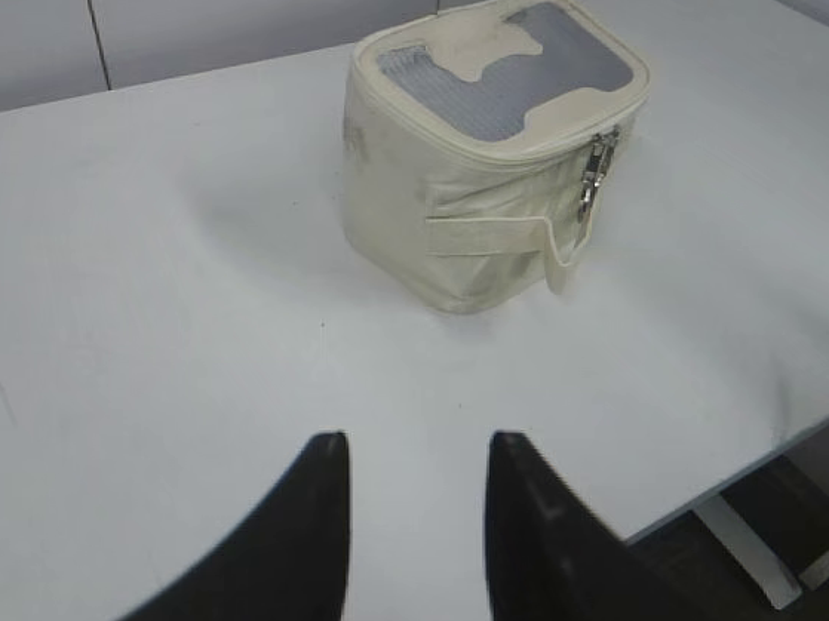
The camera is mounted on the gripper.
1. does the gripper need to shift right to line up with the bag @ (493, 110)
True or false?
true
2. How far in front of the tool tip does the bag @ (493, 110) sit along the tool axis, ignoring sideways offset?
30.8 cm
